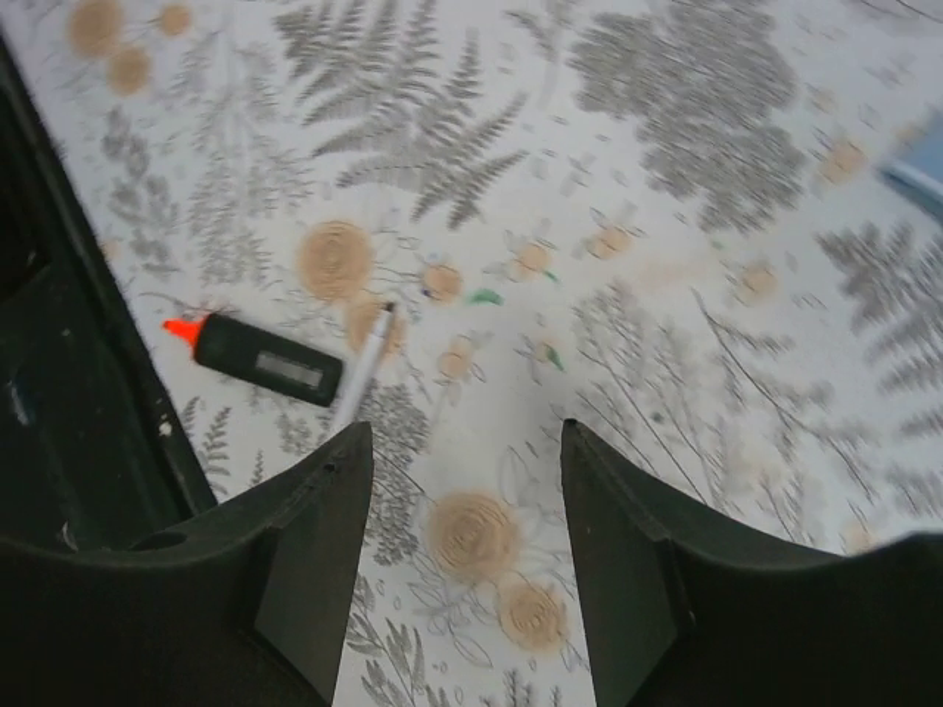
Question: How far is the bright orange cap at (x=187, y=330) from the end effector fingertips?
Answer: The bright orange cap at (x=187, y=330) lies roughly 208 millimetres from the fingertips.

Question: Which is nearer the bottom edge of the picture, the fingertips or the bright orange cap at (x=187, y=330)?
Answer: The fingertips are closer to the bottom edge than the bright orange cap at (x=187, y=330).

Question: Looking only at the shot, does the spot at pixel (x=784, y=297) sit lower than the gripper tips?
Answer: No.

